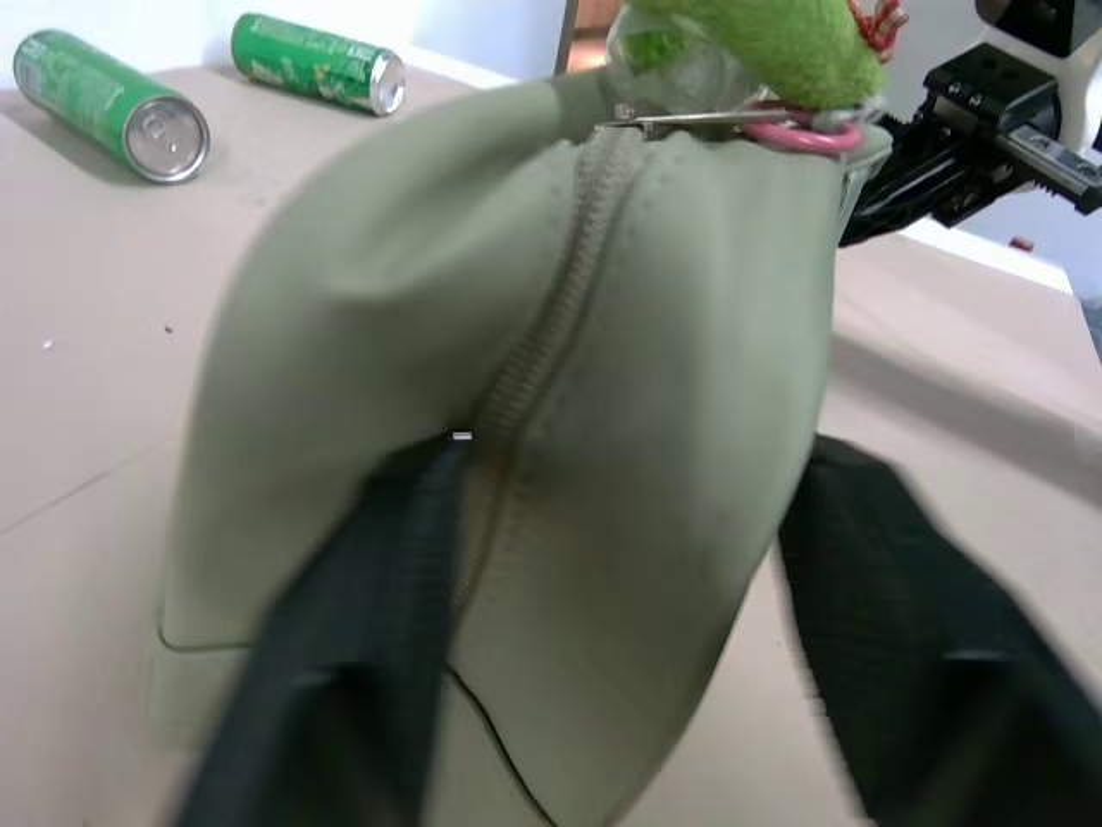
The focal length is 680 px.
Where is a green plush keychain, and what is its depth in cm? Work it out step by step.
Location: (686, 52)
Edges: (610, 55), (889, 55)
Apparent size = 889 − 610 = 279 px
True size ≈ 4.5 cm
Distance from the camera = focal length × true size / apparent size = 680 × 4.5 / 279 = 11.0 cm
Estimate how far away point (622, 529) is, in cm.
8.6
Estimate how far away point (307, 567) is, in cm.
7.4
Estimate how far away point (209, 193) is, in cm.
40.4
